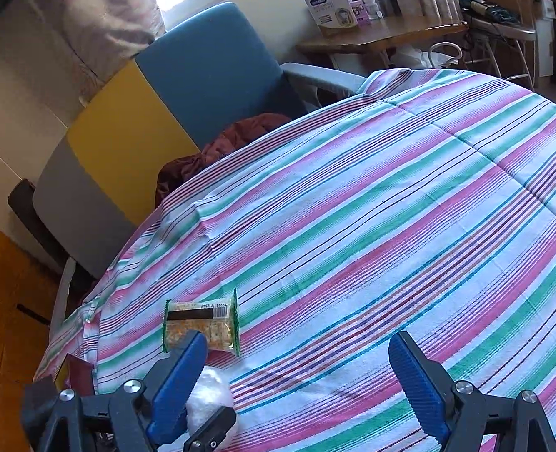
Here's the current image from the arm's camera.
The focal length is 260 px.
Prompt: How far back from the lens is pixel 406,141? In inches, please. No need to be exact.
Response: 11 in

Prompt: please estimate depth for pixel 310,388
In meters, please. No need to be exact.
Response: 0.16 m

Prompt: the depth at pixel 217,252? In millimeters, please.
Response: 307 mm

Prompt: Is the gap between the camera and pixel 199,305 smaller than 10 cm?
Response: no

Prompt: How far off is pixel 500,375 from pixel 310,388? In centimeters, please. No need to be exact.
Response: 14 cm

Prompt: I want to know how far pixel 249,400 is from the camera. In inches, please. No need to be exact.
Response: 7 in

